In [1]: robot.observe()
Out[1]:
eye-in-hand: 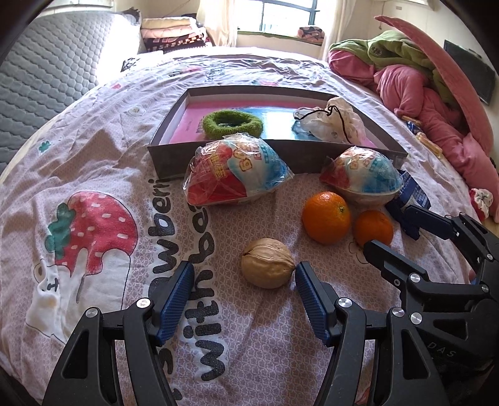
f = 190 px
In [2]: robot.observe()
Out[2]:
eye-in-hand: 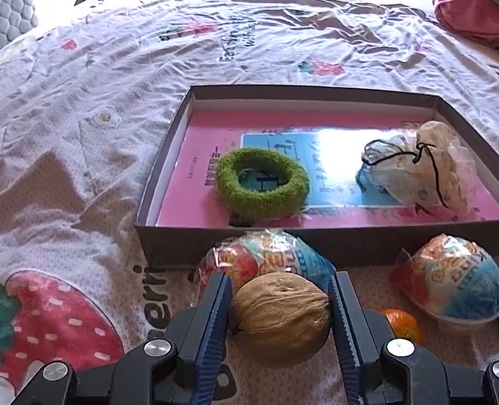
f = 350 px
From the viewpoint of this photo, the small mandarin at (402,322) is 16.4 cm away.
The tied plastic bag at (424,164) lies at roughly 24.0 cm from the camera.
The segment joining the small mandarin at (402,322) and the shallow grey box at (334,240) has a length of 6.5 cm.
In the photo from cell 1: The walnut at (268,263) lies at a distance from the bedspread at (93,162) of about 25.9 cm.
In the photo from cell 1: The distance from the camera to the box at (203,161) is 12.2 cm.
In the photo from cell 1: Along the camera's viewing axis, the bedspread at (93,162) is 19.5 cm out.
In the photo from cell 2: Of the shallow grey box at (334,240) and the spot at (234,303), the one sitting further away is the shallow grey box at (334,240).
